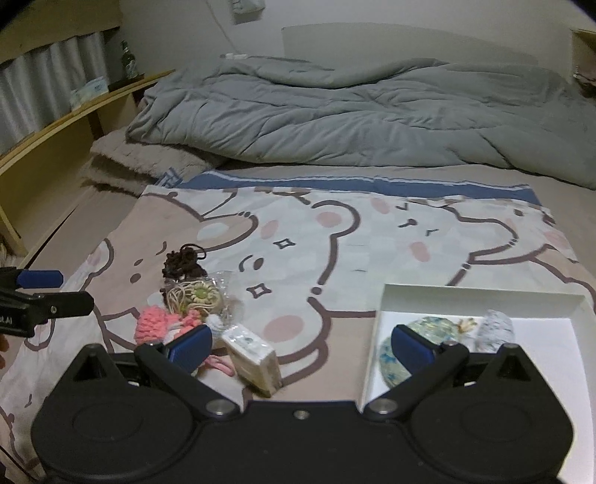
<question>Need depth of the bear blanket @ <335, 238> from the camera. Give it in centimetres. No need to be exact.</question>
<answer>45 cm</answer>
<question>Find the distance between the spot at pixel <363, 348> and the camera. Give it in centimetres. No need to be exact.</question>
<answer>31 cm</answer>
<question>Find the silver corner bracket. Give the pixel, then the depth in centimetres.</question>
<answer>silver corner bracket not found</answer>
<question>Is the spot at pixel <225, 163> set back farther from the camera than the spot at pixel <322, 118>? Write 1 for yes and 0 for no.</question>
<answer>1</answer>
